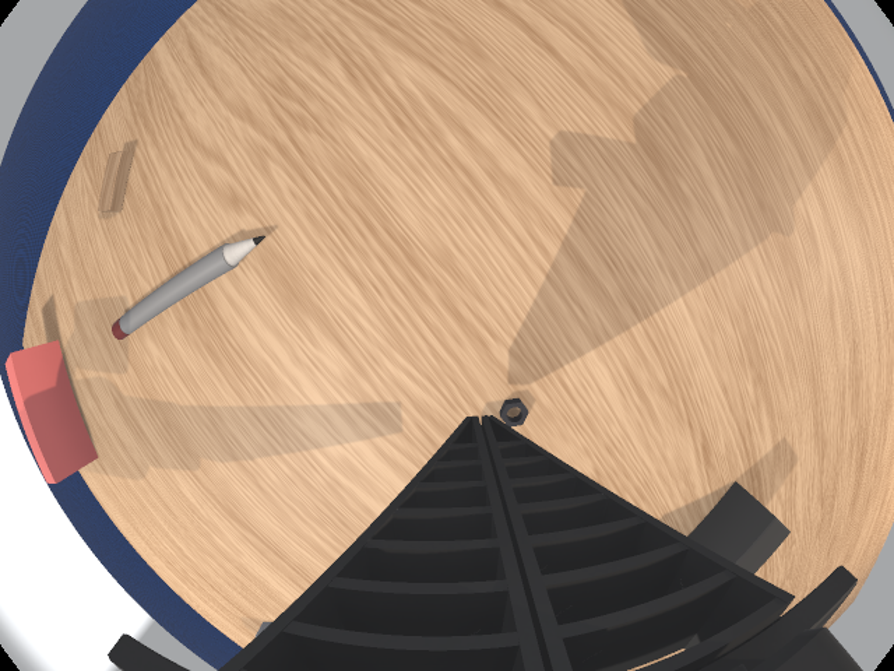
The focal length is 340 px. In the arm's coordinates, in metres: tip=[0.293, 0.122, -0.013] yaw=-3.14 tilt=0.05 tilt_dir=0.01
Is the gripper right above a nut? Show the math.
Nut: at (518, 417)
Going straight down, the gripper lands at: (476, 406)
Gap right in the picture ≈ 0.017 m
Gap up in the picture ≈ -0.004 m
Picture right, in the arm's axes = (cos(yaw), sin(yaw)) = (cos(-3.14), sin(-3.14)) = (-1.000, -0.002)
Picture up, in the arm's axes = (-sin(yaw), cos(yaw)) = (0.002, -1.000)
Move = gap right * picture right + gap up * picture up = 0.017 * (-1.000, -0.002) + (-0.004) * (0.002, -1.000) = (-0.017, 0.004) m
Target = tip + move = (0.293, 0.122) + (-0.017, 0.004) = (0.276, 0.126) m
Distance to move = sqrt((-0.017)^2 + 0.004^2) = 0.017 m
Lined up (within 0.02 m)? 0.017 < 0.02, so yes
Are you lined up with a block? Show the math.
Block: at (115, 182)
Going straight down, the gripper lands at: (476, 406)
Gap right in the picture ≈ -0.194 m
Gap up in the picture ≈ 0.119 m
Picture right, in the arm's axes = (cos(yaw), sin(yaw)) = (cos(-3.14), sin(-3.14)) = (-1.000, -0.002)
Picture up, in the arm's axes = (-sin(yaw), cos(yaw)) = (0.002, -1.000)
Move = gap right * picture right + gap up * picture up = -0.194 * (-1.000, -0.002) + 0.119 * (0.002, -1.000) = (0.194, -0.119) m
Target = tip + move = (0.293, 0.122) + (0.194, -0.119) = (0.487, 0.003) m
Distance to move = sqrt(0.194^2 + (-0.119)^2) = 0.228 m
Lined up (within 0.02 m)? 0.228 >= 0.02, so no
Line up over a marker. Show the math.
Marker: at (183, 284)
Going straight down, the gripper lands at: (476, 406)
Gap right in the picture ≈ -0.125 m
Gap up in the picture ≈ 0.054 m
Picture right, in the arm's axes = (cos(yaw), sin(yaw)) = (cos(-3.14), sin(-3.14)) = (-1.000, -0.002)
Picture up, in the arm's axes = (-sin(yaw), cos(yaw)) = (0.002, -1.000)
Move = gap right * picture right + gap up * picture up = -0.125 * (-1.000, -0.002) + 0.054 * (0.002, -1.000) = (0.125, -0.054) m
Target = tip + move = (0.293, 0.122) + (0.125, -0.054) = (0.418, 0.068) m
Distance to move = sqrt(0.125^2 + (-0.054)^2) = 0.136 m
Already lined up (within 0.02 m)? 0.136 >= 0.02, so no
